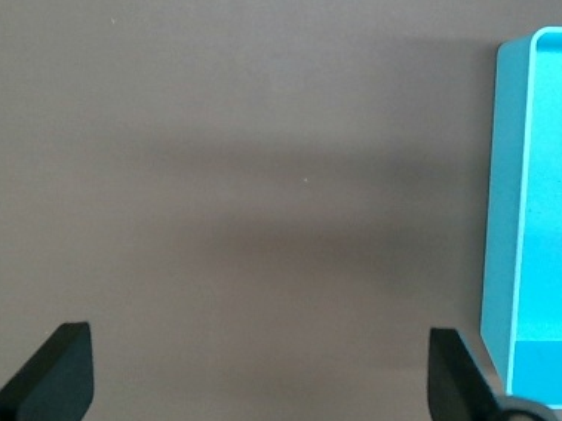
Please say whether the turquoise bin at [500, 206] lies to the right of the robot's hand.
A) Yes
B) No
A) Yes

Quick check: fingertips to the turquoise bin at [500, 206], along the approach axis, how far?
A) 35 cm
B) 84 cm
C) 130 cm
D) 54 cm
A) 35 cm

